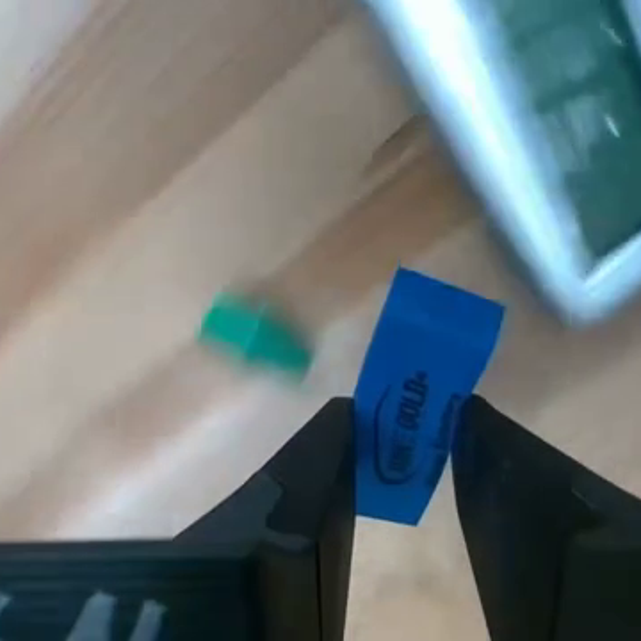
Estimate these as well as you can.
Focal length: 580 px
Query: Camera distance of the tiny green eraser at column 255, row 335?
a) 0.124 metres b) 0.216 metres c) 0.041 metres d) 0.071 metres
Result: a
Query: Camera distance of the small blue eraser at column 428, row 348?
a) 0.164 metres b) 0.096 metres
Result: b
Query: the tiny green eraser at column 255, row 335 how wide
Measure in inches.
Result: 0.5 inches.
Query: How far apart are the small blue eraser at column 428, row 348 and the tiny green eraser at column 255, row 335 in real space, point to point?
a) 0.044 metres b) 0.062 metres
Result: a
